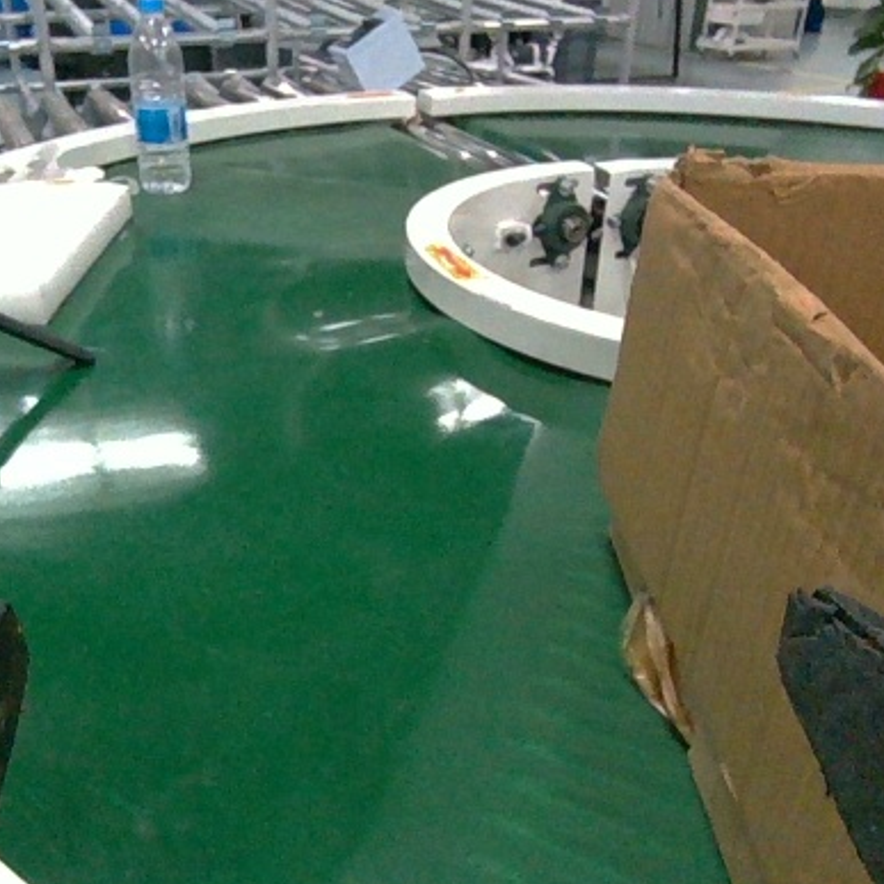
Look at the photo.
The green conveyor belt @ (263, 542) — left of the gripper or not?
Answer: Yes
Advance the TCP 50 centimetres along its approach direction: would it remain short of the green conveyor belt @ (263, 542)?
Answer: No
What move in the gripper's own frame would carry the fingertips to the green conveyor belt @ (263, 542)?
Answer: Left 4.6 centimetres, down 24.5 centimetres, forward 32.8 centimetres
